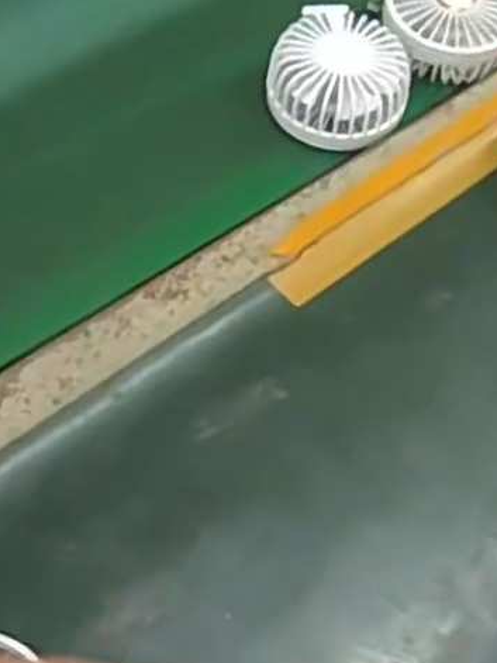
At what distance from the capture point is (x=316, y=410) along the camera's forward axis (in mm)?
505

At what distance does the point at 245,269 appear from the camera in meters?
0.534

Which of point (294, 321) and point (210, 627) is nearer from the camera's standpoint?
point (210, 627)

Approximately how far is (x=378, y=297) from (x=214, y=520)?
151mm

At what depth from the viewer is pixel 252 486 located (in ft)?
1.606

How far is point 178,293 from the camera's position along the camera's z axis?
527 millimetres

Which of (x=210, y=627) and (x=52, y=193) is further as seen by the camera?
(x=52, y=193)

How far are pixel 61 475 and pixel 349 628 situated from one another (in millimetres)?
157

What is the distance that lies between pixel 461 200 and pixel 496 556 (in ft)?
0.669

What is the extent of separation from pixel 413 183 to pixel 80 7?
26.6cm

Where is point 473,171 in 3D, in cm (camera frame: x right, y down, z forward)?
(13.6, -9.6, 55.8)

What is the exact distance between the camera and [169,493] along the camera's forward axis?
0.481m

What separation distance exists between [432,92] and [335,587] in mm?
322

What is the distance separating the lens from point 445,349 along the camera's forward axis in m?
0.516

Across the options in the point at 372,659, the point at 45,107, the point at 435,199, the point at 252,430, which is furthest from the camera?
the point at 45,107

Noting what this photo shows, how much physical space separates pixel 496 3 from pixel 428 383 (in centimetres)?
26.1

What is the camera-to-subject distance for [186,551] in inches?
18.58

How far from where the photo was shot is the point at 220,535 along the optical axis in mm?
478

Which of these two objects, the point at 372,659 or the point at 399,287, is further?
the point at 399,287

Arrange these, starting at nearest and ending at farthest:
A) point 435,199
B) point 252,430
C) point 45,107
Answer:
point 252,430 → point 435,199 → point 45,107

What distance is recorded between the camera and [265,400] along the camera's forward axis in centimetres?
50.5

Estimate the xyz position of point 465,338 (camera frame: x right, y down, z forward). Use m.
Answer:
(0.120, 0.004, 0.518)

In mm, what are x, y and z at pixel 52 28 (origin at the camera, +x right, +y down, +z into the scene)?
(-131, -203, 631)
